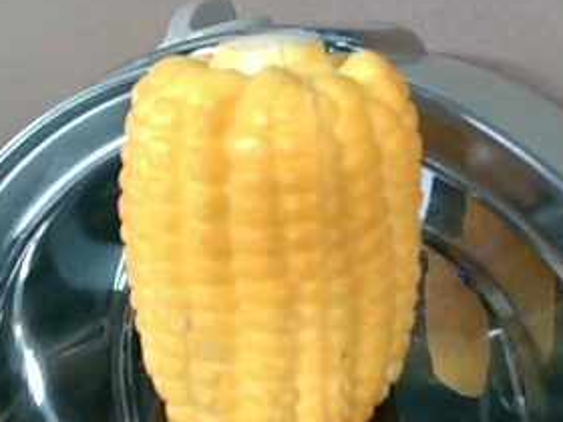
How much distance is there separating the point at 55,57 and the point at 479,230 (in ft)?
0.78

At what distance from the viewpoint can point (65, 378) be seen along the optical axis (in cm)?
26.7

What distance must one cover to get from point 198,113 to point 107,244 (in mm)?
149

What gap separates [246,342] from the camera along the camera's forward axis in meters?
0.12

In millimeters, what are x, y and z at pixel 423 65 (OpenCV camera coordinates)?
(51, -52, 273)

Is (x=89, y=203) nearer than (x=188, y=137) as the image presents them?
No

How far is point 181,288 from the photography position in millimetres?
119

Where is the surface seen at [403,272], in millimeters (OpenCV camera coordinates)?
(20, 10, 126)

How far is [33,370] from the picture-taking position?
0.26m

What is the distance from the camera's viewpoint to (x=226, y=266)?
4.55 inches

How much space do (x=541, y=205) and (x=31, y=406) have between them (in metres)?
0.18

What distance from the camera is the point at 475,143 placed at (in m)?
0.17

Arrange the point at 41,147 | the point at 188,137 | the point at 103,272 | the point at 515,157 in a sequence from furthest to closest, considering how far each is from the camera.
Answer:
the point at 103,272 → the point at 41,147 → the point at 515,157 → the point at 188,137

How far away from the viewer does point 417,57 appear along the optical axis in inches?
10.94

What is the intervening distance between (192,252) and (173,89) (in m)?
0.02

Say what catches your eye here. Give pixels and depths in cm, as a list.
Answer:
- yellow corn (268, 238): 11.3 cm

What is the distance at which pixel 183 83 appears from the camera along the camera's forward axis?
116 mm

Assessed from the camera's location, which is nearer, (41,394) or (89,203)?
(89,203)
